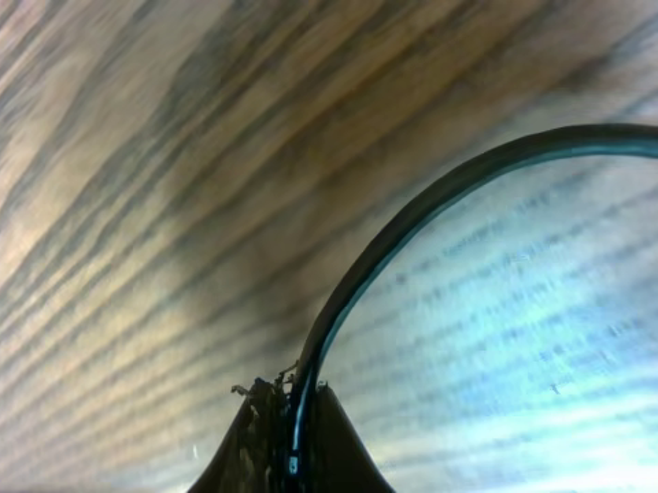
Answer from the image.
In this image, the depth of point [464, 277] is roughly 9.3cm.
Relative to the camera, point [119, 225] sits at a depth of 10.0cm.
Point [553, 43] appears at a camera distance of 7.0cm.
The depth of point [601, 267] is 8.7cm.
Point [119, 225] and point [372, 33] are 6.9cm apart.
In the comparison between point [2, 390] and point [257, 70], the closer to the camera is point [257, 70].
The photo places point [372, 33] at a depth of 7.3cm.
